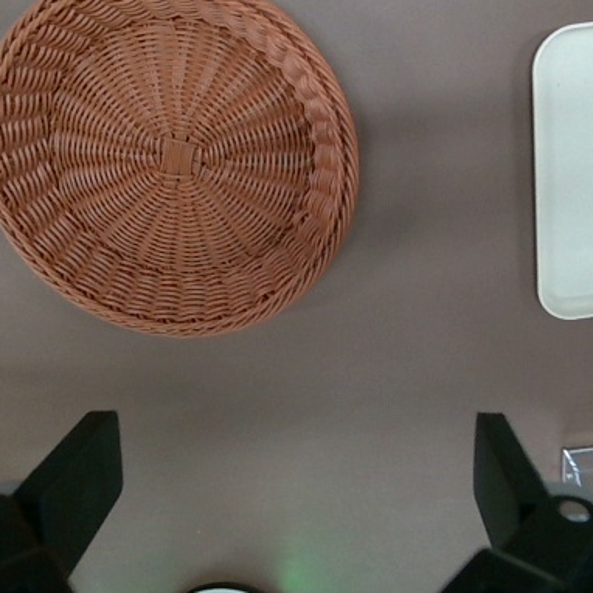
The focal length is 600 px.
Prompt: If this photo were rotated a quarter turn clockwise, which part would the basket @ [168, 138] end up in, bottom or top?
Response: top

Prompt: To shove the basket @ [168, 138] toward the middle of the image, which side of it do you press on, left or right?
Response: left

